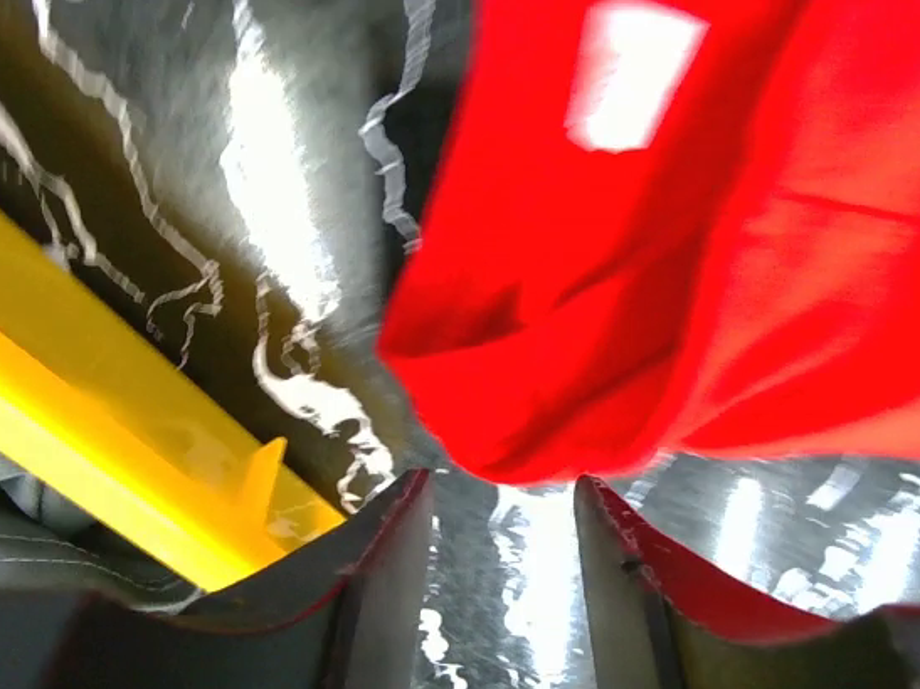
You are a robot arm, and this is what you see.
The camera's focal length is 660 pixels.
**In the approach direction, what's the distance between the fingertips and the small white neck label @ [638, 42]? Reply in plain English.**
Measured along the approach axis, the fingertips are short of the small white neck label @ [638, 42] by 5.9 cm.

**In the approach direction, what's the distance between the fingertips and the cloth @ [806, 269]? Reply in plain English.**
Measured along the approach axis, the fingertips are short of the cloth @ [806, 269] by 4.8 cm.

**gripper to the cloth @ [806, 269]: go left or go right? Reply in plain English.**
Measured against the claw, the cloth @ [806, 269] lies right.

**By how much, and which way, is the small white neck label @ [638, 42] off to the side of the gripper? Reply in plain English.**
The arm's lateral step to align the jaws with the small white neck label @ [638, 42] is 2.7 cm right.

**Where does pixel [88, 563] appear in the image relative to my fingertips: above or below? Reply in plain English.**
Pixel [88, 563] appears below the fingertips in the image.

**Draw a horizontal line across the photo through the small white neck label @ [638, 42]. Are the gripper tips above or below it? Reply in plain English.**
In the photo, the gripper tips are below the small white neck label @ [638, 42].

